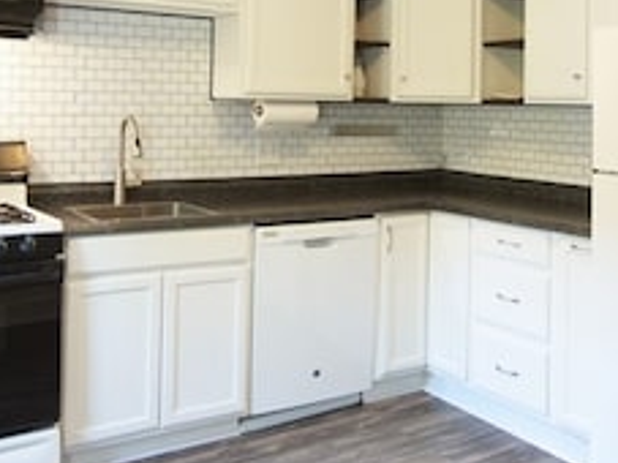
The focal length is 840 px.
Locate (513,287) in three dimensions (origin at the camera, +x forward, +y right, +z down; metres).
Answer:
(3.55, 0.87, 0.23)

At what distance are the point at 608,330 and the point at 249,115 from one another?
202cm

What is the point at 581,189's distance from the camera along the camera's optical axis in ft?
12.9

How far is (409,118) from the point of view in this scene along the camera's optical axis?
4.62m

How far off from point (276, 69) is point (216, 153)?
0.54 meters

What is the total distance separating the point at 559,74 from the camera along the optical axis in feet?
11.9

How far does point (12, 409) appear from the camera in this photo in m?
2.99

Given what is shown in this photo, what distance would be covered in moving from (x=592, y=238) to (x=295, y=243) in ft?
4.07

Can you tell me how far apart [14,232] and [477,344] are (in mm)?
2005

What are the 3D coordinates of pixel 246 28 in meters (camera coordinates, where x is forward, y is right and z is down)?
(3.71, -0.28, -0.92)

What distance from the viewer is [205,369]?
3450 mm

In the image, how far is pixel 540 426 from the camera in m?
3.53

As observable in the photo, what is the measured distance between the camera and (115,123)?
3.76 metres

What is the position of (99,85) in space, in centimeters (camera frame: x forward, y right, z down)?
(369, -92, -65)

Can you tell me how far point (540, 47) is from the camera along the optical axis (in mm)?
3727

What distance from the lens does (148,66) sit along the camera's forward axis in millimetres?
3803

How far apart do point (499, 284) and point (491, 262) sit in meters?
0.10

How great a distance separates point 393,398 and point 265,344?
81 centimetres
